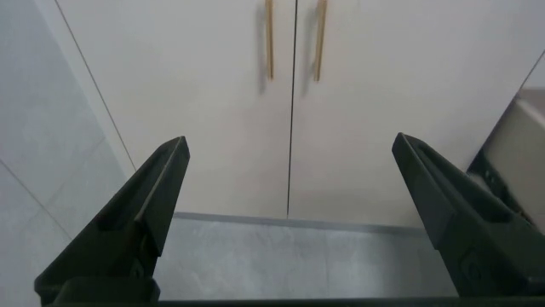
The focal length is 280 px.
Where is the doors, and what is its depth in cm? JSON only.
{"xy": [384, 101], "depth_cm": 48.2}
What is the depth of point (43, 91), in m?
0.459
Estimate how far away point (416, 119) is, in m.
0.502
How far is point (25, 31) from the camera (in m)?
0.424
